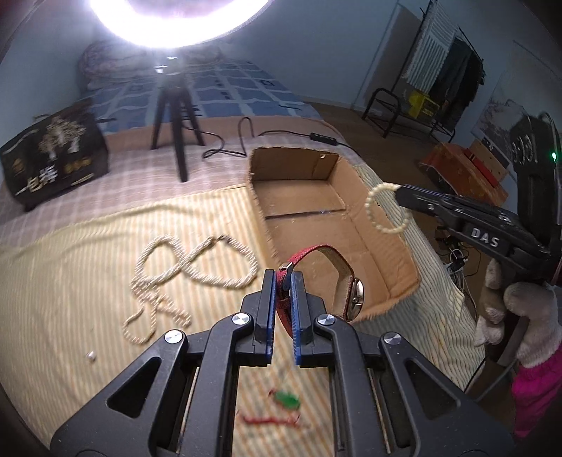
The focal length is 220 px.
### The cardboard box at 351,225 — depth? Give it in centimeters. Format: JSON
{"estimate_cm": 33.7}

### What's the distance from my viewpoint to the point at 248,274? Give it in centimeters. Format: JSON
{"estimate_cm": 24.6}

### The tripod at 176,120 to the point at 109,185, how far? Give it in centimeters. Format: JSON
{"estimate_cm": 16.1}

